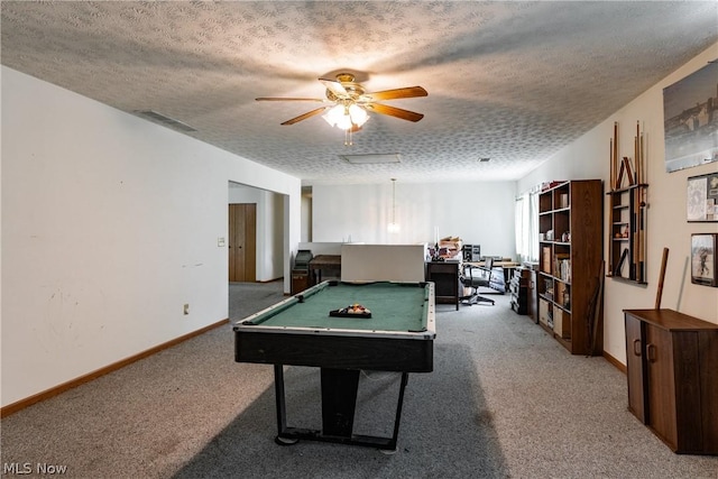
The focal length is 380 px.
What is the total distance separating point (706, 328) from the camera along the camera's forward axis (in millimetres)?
2271

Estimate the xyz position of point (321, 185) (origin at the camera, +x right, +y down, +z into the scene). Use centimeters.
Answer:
(-93, -134, 945)

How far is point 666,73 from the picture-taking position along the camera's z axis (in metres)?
2.81

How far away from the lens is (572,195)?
4.02 m

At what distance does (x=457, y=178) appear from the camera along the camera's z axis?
819 centimetres

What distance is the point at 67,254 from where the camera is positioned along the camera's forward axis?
10.4ft

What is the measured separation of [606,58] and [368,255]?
12.3 ft

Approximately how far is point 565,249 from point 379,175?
158 inches

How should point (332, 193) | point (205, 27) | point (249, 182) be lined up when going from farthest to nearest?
point (332, 193) > point (249, 182) > point (205, 27)

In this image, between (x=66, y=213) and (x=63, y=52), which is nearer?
(x=63, y=52)

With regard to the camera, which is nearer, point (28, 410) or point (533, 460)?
point (533, 460)

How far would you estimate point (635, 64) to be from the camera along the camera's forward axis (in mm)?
2654

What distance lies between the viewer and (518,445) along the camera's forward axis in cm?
233

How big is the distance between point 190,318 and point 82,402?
1.80 metres

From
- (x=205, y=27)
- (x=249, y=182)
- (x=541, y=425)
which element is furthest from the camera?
(x=249, y=182)

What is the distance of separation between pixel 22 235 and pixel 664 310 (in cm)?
476

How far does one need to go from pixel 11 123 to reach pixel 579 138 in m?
5.55

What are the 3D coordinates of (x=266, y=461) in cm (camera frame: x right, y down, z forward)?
(-53, 127, 217)

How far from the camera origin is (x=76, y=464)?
2146 millimetres

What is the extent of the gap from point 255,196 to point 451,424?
26.1ft

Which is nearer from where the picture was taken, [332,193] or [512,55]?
[512,55]

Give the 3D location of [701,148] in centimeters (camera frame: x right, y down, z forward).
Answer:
(227, -60, 252)

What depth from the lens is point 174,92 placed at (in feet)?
10.5
